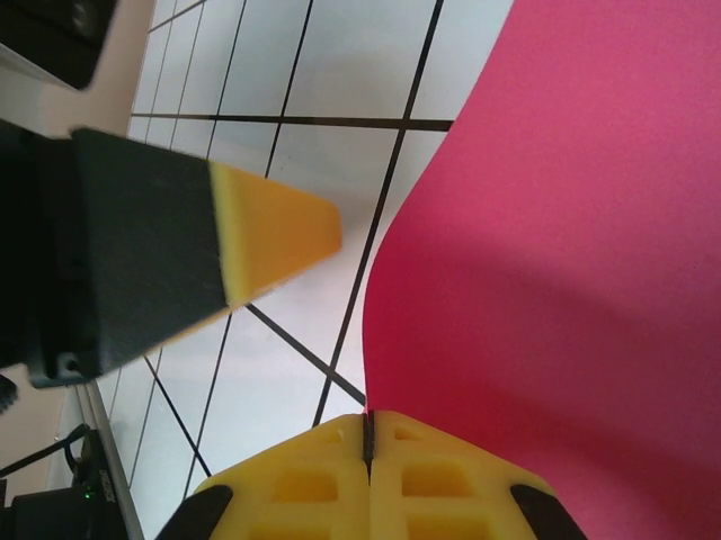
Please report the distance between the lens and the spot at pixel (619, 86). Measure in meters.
0.103 meters

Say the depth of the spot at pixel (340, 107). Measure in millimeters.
198 millimeters

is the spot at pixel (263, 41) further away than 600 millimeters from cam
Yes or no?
no

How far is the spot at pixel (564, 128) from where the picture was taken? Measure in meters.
0.111 meters

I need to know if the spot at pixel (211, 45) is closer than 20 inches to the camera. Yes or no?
yes

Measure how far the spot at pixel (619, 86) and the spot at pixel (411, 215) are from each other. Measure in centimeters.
6.5 centimeters

